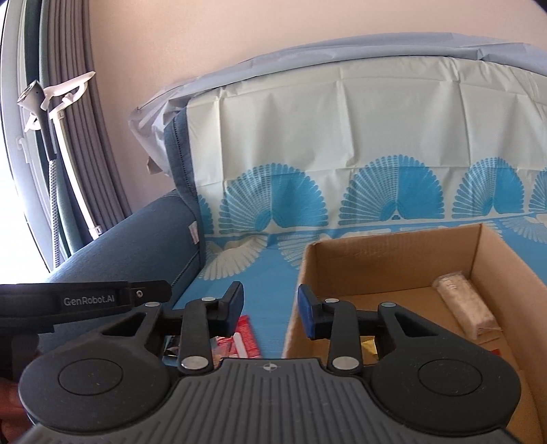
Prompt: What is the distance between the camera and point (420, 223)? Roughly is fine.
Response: 55 centimeters.

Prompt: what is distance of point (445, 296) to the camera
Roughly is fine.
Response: 30 centimeters.

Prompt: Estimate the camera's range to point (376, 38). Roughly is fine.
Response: 52 centimeters.

